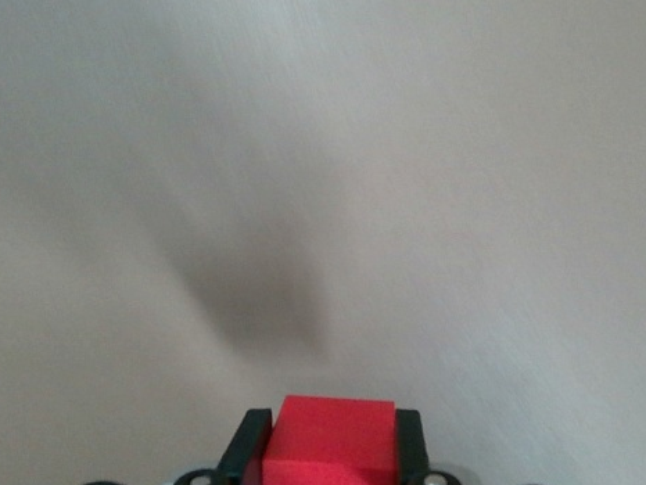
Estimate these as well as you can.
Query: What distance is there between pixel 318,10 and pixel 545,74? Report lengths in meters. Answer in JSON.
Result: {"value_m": 0.088}
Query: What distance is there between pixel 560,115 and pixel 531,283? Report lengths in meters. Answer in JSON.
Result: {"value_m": 0.066}
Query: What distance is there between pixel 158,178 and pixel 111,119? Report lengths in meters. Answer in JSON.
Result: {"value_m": 0.027}
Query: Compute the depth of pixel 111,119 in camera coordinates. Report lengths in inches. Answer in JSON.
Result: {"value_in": 8.1}
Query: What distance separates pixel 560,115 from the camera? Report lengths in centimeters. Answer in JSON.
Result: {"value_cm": 20.0}
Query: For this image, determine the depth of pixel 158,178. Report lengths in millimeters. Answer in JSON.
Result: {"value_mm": 209}
